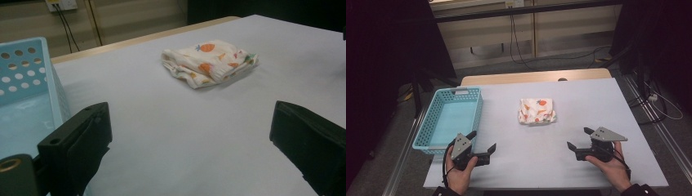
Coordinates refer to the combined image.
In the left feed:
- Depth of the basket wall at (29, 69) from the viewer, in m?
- Its depth is about 0.257 meters.
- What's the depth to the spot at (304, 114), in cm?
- Close to 7.7 centimeters.
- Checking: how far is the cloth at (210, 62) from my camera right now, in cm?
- About 29.2 centimeters.
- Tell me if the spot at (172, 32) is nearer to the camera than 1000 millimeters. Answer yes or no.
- yes
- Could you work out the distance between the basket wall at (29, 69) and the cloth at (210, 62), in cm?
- Roughly 27.5 centimeters.
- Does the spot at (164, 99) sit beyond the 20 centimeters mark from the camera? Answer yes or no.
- yes
